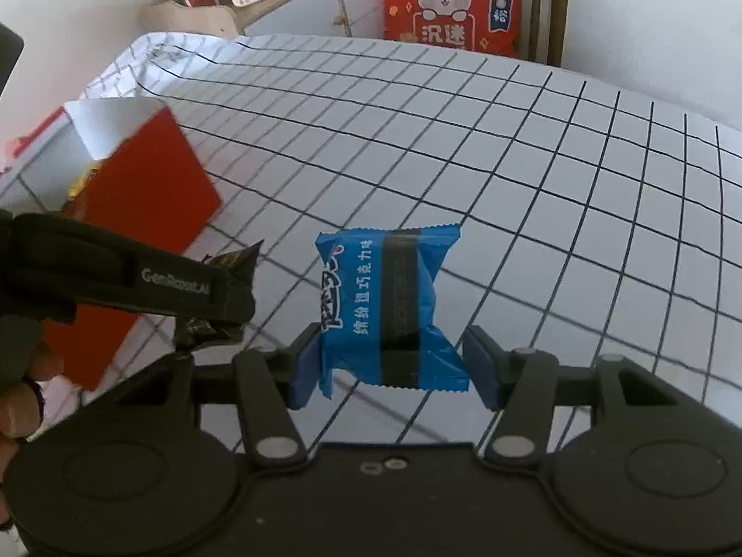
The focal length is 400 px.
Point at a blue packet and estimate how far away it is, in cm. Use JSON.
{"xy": [380, 334], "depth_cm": 12.7}
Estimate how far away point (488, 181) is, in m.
0.30
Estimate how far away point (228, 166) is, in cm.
36.1
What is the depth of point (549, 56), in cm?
87.2
